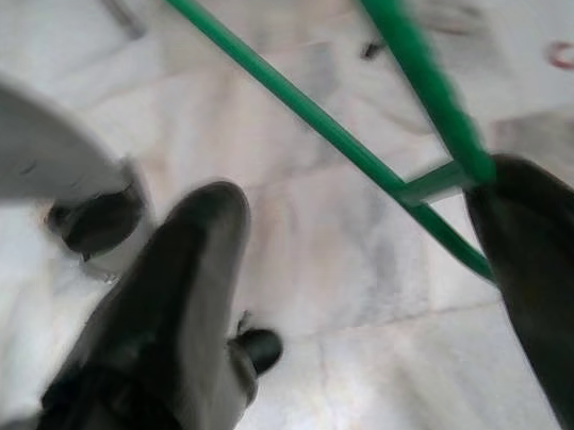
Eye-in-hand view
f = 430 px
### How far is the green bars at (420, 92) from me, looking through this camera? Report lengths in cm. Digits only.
7.7

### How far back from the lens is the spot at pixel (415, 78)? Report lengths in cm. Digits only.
7.5

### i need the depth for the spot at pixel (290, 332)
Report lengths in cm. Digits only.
69.0

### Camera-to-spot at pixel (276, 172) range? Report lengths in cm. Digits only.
76.0

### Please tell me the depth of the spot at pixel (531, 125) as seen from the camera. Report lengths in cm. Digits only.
79.7

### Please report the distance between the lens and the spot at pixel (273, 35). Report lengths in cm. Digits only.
83.7

